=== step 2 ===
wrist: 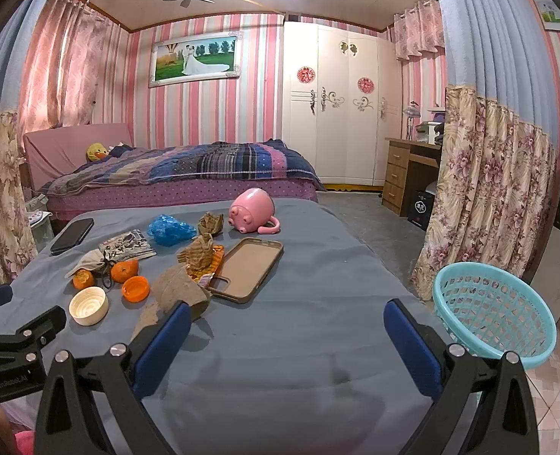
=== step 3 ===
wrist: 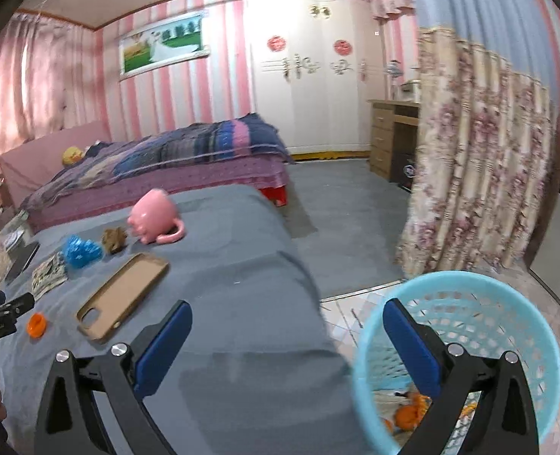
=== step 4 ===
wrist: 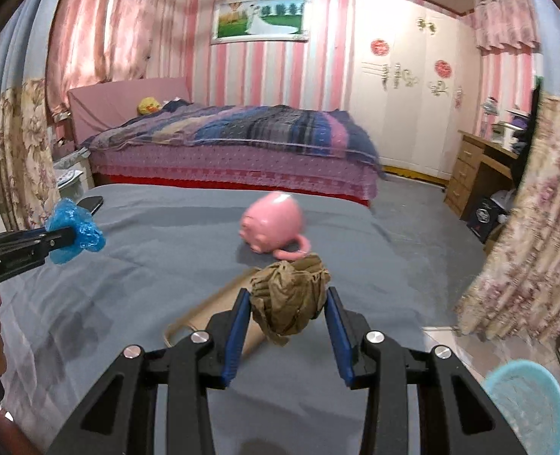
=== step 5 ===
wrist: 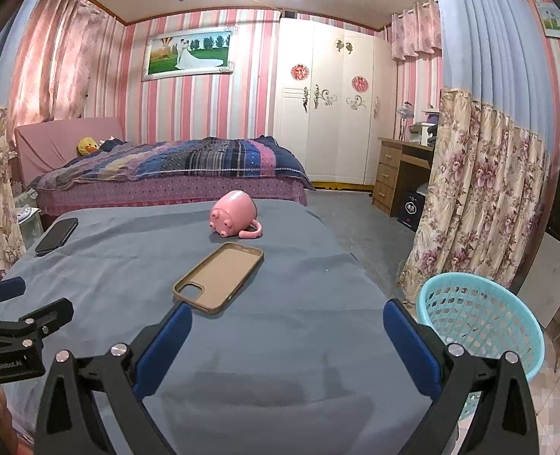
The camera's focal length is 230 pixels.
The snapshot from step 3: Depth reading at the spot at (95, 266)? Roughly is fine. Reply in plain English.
The image puts the spot at (95, 266) at a depth of 0.3 m.
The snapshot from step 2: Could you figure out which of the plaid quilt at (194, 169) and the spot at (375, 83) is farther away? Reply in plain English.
Of the plaid quilt at (194, 169) and the spot at (375, 83), the camera is farther from the spot at (375, 83).
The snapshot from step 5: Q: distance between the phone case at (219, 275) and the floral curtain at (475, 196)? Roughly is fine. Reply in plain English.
A straight line from the phone case at (219, 275) to the floral curtain at (475, 196) would be 1.0 m long.
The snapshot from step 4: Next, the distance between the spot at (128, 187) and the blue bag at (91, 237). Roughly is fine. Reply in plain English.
The real-world distance between the spot at (128, 187) and the blue bag at (91, 237) is approximately 0.4 m.
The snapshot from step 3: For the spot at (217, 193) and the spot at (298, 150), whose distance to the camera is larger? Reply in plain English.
Of the pair the spot at (217, 193) and the spot at (298, 150), the one farther out is the spot at (298, 150).
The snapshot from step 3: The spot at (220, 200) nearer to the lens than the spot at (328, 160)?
yes
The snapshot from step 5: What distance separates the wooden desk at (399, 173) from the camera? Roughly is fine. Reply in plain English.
Looking through the camera, the wooden desk at (399, 173) is about 1.9 m away.
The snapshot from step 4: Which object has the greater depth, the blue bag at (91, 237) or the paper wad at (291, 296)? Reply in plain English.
Between the blue bag at (91, 237) and the paper wad at (291, 296), the greater distance from the camera belongs to the blue bag.
